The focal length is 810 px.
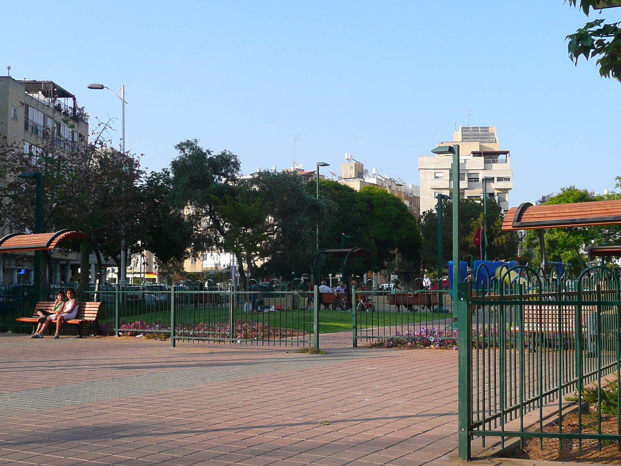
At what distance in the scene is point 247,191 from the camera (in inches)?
1908

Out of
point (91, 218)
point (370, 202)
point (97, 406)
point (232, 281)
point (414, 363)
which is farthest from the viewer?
point (370, 202)

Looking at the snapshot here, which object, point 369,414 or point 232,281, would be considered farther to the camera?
point 232,281

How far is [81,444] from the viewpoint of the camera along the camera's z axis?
677 centimetres

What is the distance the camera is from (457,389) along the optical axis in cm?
949

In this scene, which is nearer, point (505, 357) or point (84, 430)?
point (505, 357)

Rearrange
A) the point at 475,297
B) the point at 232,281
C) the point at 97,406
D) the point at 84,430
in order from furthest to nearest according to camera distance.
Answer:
the point at 232,281
the point at 97,406
the point at 84,430
the point at 475,297

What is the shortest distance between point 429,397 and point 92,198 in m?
26.5

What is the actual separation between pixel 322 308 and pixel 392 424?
79.3ft

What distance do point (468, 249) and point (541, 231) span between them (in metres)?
55.7

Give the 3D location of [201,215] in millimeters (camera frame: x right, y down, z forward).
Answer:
(-5894, -971, 44410)

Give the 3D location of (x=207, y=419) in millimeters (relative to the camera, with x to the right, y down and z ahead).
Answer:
(-988, 1804, 7919)

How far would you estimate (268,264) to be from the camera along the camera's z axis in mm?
51562

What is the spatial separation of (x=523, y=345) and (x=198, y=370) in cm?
714

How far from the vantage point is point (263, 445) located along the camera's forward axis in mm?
6651

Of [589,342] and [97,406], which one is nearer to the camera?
[589,342]

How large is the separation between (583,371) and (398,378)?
3.71 metres

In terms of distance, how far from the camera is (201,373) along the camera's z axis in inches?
471

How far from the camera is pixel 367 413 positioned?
8193mm

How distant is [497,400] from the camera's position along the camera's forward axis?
20.6ft

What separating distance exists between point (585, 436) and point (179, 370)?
7.84 m

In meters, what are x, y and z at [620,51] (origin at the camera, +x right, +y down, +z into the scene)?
(2.44, -1.43, 6.25)

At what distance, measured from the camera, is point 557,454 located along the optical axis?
6.24 m
